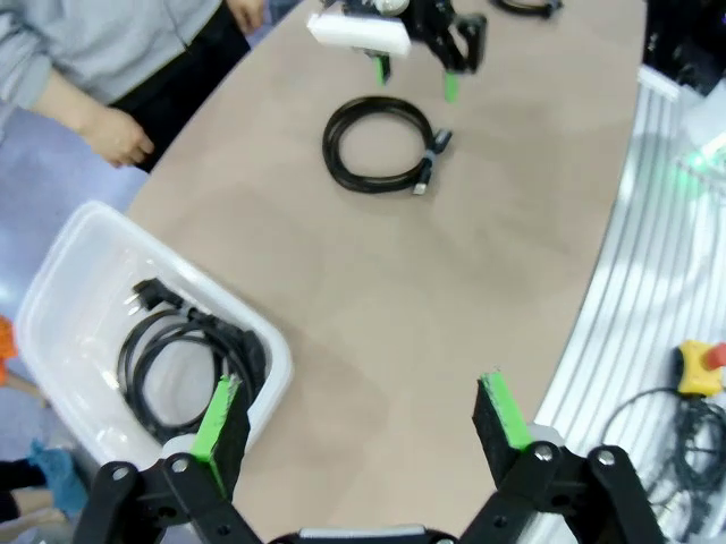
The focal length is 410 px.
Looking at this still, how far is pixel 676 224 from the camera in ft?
1.920

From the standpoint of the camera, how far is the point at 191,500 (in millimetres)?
79

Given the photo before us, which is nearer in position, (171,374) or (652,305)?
(171,374)

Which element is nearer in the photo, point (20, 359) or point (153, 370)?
point (153, 370)

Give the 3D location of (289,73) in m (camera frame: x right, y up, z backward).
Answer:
(-0.111, 0.317, -0.571)

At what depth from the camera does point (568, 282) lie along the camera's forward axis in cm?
43.9

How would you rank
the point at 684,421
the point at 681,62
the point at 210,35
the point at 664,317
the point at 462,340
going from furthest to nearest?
the point at 681,62
the point at 210,35
the point at 664,317
the point at 684,421
the point at 462,340

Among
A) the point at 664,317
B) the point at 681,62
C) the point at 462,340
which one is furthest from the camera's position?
the point at 681,62

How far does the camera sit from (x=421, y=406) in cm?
41.8

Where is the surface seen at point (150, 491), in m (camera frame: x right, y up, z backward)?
(-0.054, -0.054, -0.086)

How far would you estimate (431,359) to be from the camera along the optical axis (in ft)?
1.415

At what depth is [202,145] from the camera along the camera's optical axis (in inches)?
21.54

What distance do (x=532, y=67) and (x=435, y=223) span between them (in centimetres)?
31.8

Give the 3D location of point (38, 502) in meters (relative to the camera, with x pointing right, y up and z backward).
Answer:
(-1.194, -0.821, -1.004)

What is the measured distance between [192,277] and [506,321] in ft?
1.083

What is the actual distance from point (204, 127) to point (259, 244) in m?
0.225

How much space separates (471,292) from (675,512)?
501 mm

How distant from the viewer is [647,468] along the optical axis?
0.483m

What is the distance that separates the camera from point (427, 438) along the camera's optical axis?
408 mm

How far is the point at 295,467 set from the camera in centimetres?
41.2

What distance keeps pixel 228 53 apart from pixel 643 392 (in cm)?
98.0

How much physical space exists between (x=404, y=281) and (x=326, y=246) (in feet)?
0.331
